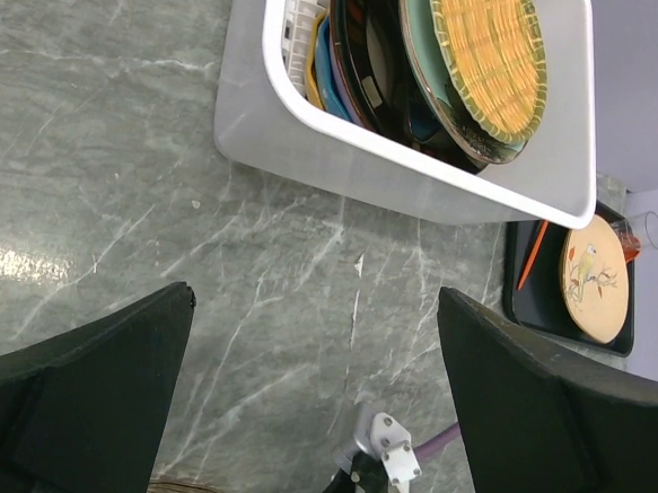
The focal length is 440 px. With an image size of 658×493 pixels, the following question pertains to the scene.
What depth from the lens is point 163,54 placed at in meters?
0.370

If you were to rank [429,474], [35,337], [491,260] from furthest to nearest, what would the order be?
[491,260]
[429,474]
[35,337]

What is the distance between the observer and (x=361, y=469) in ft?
0.847

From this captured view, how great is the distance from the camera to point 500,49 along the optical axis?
0.381m

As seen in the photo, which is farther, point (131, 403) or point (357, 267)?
point (357, 267)

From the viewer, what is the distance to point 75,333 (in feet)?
0.325

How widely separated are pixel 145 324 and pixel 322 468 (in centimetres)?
35.7

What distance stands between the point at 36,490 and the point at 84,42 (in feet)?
1.172

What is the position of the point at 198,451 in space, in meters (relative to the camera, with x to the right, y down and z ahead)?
(-0.105, 0.164, 0.353)

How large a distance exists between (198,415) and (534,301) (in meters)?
0.478

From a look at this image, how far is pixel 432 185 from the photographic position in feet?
1.068

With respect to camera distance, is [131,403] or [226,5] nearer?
[131,403]

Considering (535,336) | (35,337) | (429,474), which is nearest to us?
(535,336)

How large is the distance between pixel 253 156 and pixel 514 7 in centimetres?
27.3

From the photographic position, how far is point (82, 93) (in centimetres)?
33.3

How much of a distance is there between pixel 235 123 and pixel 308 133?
8.4 cm

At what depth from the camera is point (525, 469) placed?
82mm

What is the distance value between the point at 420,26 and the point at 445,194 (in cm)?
12.3

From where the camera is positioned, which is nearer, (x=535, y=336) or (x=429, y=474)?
(x=535, y=336)

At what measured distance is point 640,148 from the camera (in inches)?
28.19

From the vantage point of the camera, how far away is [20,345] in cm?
29.7

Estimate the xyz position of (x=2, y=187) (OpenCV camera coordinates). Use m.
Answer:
(-0.223, -0.040, 0.300)

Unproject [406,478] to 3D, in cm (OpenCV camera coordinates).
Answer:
(4.6, 13.6, 25.7)
